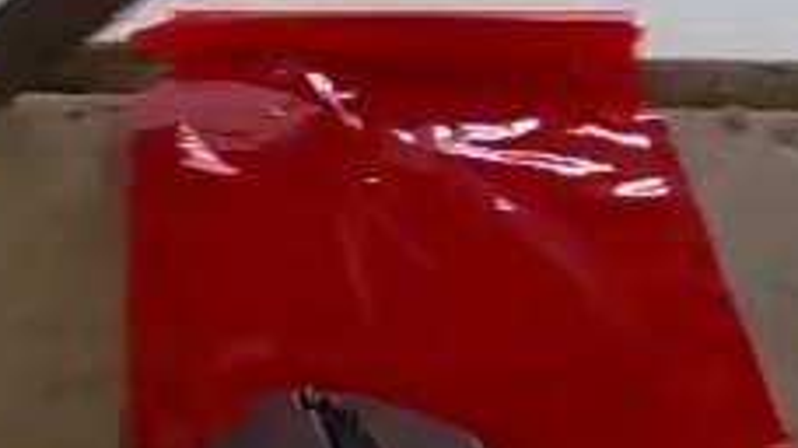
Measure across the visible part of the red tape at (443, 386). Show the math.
Actual span ≈ 5.2 cm
Endpoints: (127, 384), (767, 390)
Apparent span = √((767 − 127)² + (390 − 384)²) = 640 px
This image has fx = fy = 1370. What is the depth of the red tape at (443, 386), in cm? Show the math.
Distance = focal length × actual span / apparent span = 1370 × 5.2 / 640 = 11.1 cm
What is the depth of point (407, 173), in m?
0.120
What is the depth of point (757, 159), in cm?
13.4
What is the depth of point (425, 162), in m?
0.122
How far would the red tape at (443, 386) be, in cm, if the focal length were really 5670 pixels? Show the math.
Distance = focal length × actual span / apparent span = 5670 × 5.2 / 640 = 46.1 cm
